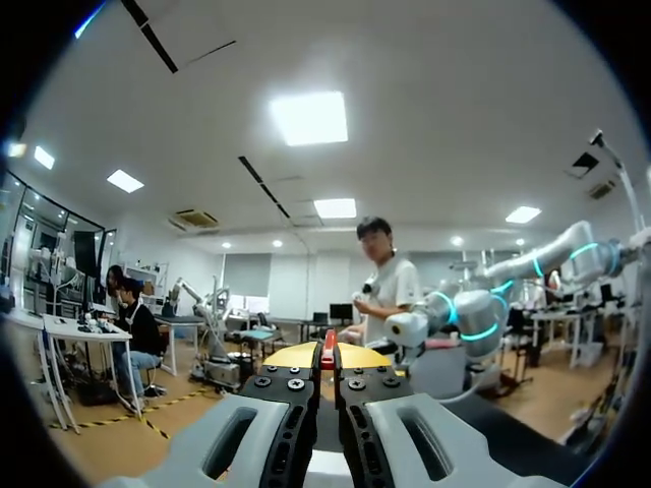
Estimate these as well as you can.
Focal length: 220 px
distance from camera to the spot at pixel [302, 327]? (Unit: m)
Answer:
About 4.555 m.
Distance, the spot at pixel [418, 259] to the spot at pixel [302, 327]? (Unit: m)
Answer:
About 3.156 m.
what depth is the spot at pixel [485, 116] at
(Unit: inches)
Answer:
About 49.9 in.
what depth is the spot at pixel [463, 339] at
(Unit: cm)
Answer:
About 43.0 cm.
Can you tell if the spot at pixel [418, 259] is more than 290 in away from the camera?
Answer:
No.
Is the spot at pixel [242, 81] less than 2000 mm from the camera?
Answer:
Yes.
